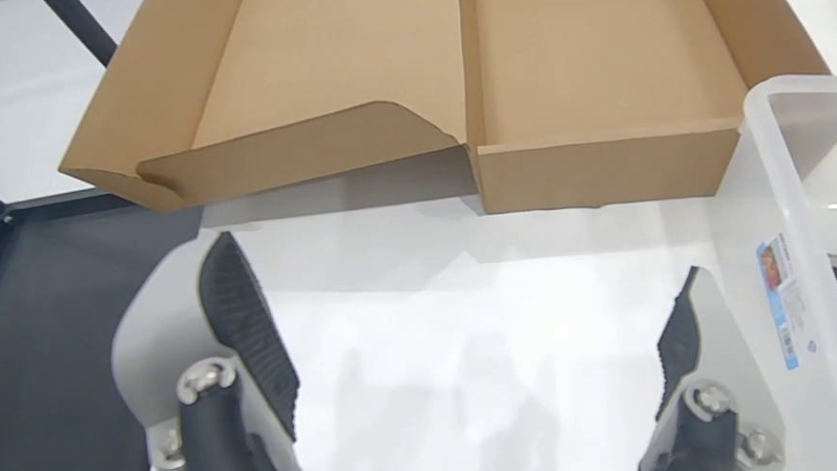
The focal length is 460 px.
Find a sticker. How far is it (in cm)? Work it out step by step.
Position in the image: (784, 290)
Opposite edges: (770, 241), (798, 347)
Apparent size = √((798 - 770)² + (347 - 241)²) = 110 px
Real size ≈ 4.8 cm
Depth = focal length × real size / apparent size = 460 × 4.8 / 110 = 20.1 cm
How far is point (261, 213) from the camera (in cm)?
32.1
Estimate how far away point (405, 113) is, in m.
0.222
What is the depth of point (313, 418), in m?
0.255
